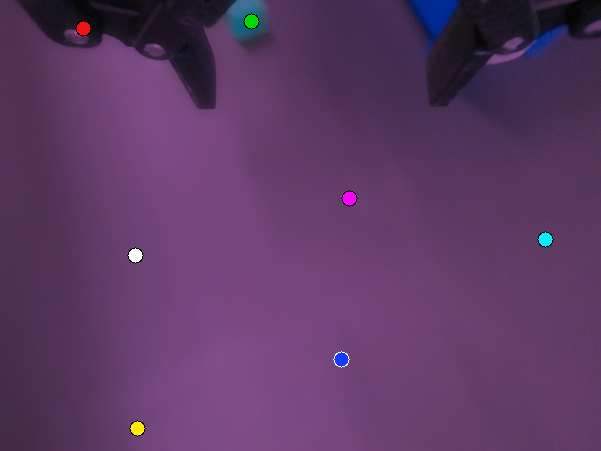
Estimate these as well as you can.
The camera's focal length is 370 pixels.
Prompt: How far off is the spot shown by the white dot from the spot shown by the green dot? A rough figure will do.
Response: 276 millimetres

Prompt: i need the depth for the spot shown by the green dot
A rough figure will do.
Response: 396 millimetres

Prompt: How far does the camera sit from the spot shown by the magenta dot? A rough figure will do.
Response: 368 millimetres

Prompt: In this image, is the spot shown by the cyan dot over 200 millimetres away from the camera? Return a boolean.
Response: true

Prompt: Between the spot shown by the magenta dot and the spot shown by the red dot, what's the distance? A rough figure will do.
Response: 296 millimetres

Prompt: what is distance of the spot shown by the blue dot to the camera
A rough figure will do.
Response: 333 millimetres

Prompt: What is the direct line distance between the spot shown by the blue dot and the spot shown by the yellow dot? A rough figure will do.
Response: 185 millimetres

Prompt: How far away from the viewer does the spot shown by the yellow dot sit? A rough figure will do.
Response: 306 millimetres

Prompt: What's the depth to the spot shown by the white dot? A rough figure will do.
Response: 338 millimetres

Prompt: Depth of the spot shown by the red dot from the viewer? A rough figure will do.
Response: 93 millimetres

